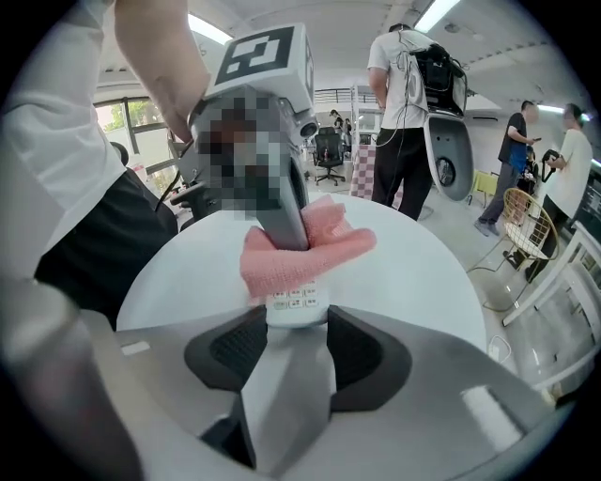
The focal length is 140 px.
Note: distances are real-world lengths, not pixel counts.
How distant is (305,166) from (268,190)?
3.505m

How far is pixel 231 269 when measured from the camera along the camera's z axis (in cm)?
17.3

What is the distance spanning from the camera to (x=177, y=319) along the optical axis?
11.4cm

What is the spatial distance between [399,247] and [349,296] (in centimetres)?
10.4

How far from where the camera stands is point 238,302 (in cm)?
13.3

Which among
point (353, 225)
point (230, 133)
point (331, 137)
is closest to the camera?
point (230, 133)

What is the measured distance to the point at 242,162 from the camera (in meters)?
0.093

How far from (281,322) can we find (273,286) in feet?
0.126

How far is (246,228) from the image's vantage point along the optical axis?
25.0cm

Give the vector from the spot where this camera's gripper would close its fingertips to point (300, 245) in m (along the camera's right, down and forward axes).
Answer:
(0.007, -0.047, 0.020)

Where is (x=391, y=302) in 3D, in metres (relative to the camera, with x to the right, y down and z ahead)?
(0.086, 0.060, 0.114)

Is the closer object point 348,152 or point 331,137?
point 331,137

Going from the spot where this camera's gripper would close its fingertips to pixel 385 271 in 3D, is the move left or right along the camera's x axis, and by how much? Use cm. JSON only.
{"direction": "right", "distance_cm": 10.3}

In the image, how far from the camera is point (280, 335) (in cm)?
10.4

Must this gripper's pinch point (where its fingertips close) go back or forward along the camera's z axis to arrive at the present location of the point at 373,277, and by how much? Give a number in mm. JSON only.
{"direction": "forward", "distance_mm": 33}

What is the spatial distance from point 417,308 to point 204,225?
1.238 feet

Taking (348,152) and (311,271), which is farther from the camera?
(348,152)

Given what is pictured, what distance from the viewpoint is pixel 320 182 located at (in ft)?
9.243

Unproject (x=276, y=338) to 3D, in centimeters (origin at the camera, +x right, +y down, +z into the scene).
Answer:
(-1.9, 8.3, 10.2)

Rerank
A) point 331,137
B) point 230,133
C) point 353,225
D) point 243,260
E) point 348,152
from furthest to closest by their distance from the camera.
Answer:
point 348,152 > point 331,137 > point 353,225 > point 243,260 > point 230,133

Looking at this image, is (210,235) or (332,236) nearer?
(332,236)

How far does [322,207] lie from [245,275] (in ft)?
0.305

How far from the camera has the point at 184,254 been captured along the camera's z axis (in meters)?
0.206

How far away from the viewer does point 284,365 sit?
8.5 cm

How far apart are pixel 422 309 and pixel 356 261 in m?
0.086

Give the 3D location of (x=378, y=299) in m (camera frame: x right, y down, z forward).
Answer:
(0.075, 0.058, 0.119)

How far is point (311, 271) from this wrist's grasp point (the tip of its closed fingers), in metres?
0.032
